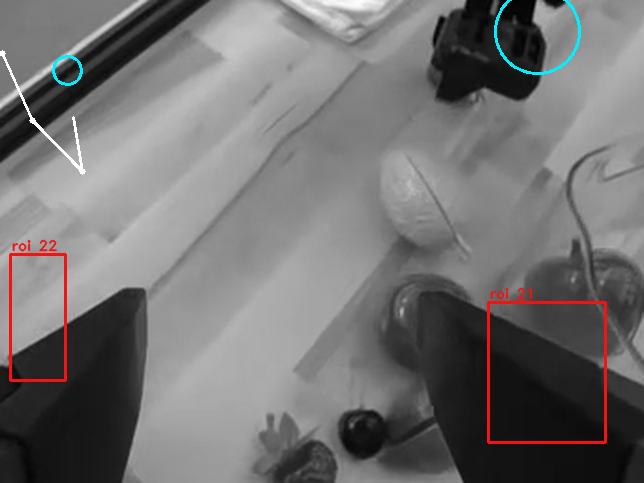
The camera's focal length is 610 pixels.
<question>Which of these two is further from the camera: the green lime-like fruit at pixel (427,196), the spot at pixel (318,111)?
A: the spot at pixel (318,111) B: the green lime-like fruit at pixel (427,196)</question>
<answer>A</answer>
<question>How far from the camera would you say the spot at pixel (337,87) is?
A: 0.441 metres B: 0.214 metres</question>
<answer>A</answer>
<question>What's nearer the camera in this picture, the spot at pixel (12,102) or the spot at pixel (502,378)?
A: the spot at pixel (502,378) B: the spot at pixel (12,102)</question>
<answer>A</answer>
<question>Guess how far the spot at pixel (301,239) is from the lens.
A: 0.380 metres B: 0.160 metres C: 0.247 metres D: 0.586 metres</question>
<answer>A</answer>
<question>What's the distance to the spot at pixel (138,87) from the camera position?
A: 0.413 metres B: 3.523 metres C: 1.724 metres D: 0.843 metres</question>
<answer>A</answer>
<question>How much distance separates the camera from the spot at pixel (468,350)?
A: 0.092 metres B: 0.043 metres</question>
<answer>A</answer>
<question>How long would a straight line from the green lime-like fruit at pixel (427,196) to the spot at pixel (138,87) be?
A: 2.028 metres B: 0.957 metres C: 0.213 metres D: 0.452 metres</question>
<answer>C</answer>
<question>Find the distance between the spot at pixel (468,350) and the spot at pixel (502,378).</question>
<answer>0.009 metres.</answer>
